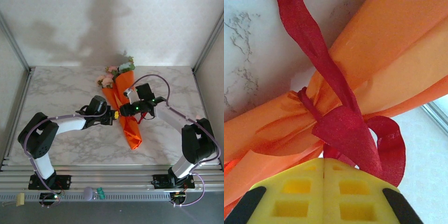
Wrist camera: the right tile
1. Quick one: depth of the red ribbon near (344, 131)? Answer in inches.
3.7 in
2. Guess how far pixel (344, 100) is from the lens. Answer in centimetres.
10.0 cm
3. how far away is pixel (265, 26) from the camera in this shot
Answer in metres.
0.095 m
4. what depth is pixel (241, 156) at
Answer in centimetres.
12.0 cm
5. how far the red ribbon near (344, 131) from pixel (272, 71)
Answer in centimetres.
7.4 cm
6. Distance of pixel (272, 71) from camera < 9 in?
yes
